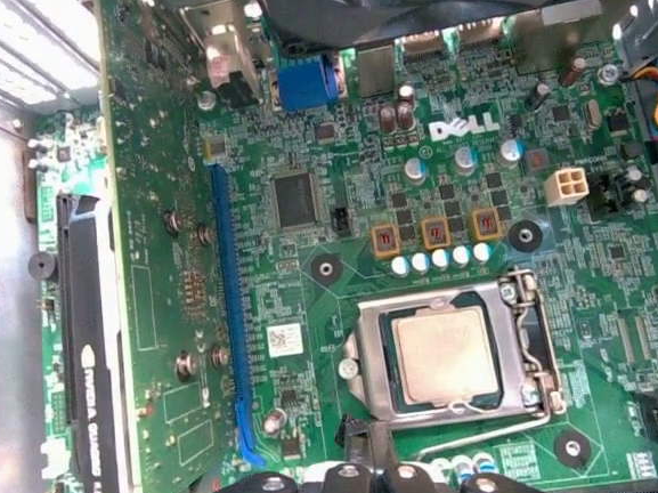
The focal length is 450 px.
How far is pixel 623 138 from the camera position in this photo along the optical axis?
171 millimetres

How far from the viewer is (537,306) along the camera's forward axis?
163 millimetres

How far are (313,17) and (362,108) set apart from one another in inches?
2.59

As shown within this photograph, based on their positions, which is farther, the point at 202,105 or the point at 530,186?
the point at 202,105

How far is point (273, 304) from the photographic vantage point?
17.8 centimetres

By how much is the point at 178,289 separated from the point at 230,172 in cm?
7.1

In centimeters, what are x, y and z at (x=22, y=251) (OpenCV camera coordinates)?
(-13.2, 0.2, 19.3)

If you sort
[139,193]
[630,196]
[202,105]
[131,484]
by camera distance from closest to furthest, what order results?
[131,484] < [139,193] < [630,196] < [202,105]

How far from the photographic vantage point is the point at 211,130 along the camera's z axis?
0.636 ft

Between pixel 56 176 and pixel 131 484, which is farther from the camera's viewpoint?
pixel 56 176

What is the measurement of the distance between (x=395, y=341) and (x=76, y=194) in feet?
0.466

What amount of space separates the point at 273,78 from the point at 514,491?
0.556 feet

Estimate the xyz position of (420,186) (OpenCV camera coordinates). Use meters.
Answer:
(0.036, -0.024, 0.178)

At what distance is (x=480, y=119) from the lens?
0.587 ft

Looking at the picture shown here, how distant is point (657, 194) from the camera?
166 mm

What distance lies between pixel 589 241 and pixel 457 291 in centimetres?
5.4

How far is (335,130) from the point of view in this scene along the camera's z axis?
0.186 meters

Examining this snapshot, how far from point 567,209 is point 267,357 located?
0.128m

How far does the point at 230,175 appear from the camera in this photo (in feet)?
0.621

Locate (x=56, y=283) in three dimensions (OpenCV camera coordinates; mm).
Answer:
(-115, 16, 190)

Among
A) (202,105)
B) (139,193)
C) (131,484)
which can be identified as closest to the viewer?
(131,484)

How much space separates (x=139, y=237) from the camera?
0.118 m
